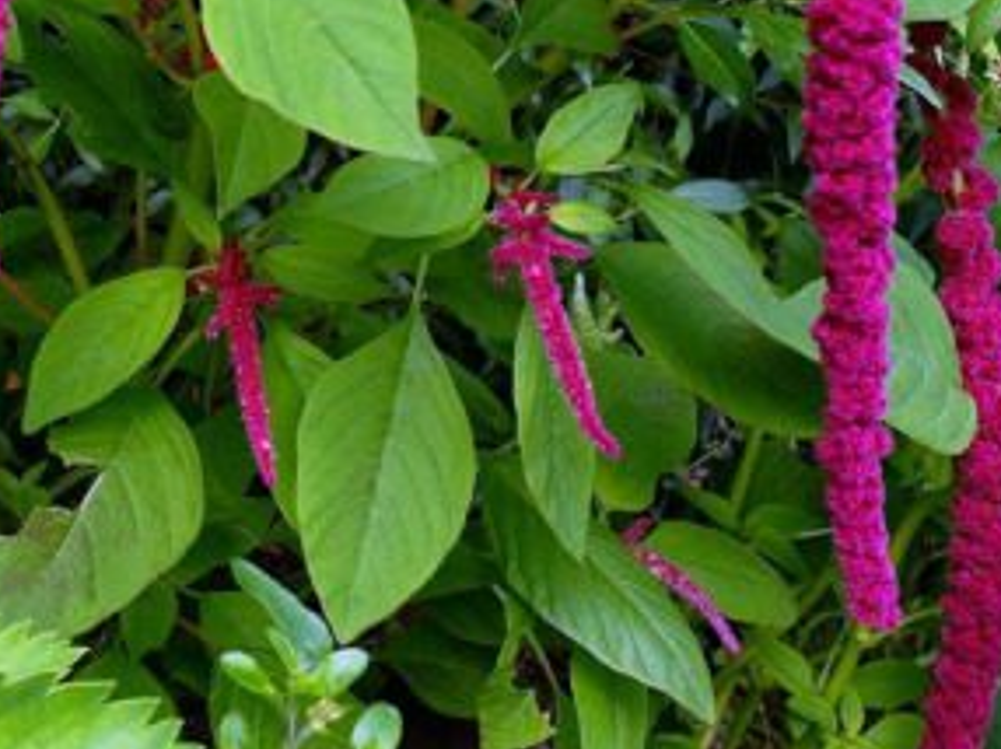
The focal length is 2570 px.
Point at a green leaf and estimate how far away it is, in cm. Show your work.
Pixel: (383, 477)
Endpoints: (351, 638), (414, 313)
Span in the image = √((414 - 351)² + (638 - 313)²) = 331 px
Physical span ≈ 12.7 cm
Distance from the camera = focal length · physical span / span in the image = 2570 · 12.7 / 331 = 98.6 cm
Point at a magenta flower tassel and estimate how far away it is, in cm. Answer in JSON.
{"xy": [848, 50], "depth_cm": 86.0}
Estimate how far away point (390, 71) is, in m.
0.83
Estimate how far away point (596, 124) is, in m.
1.03
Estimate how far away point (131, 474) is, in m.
1.02
